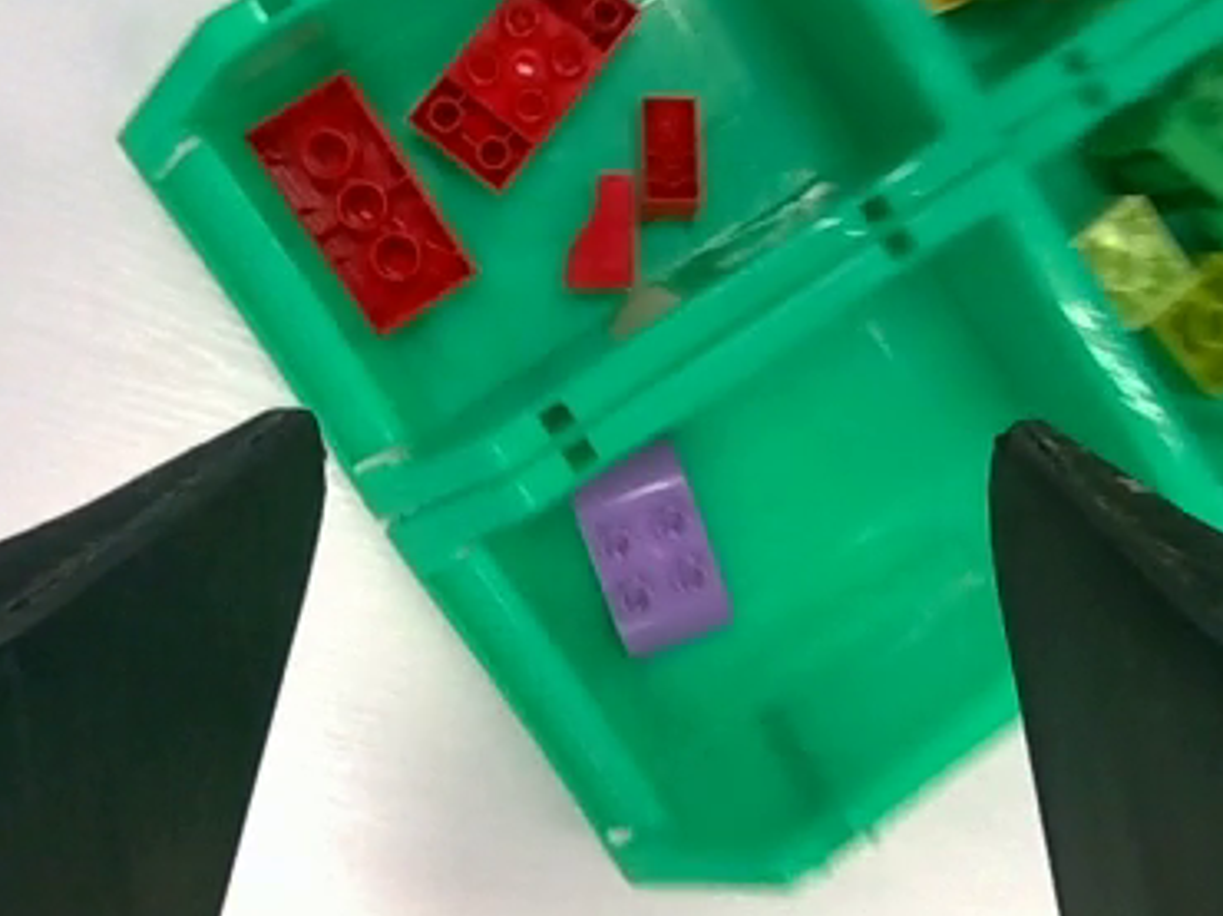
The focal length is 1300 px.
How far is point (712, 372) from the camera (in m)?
0.30
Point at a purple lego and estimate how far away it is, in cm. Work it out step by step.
Location: (636, 514)
Endpoints: (595, 570), (707, 529)
Apparent size = sqrt((707 - 595)^2 + (570 - 529)^2) = 119 px
Physical size ≈ 3.2 cm
Depth = focal length * physical size / apparent size = 1300 * 3.2 / 119 = 35.0 cm
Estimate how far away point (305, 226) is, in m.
0.34
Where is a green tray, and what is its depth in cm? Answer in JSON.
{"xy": [778, 729], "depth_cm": 35.9}
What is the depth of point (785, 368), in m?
0.38
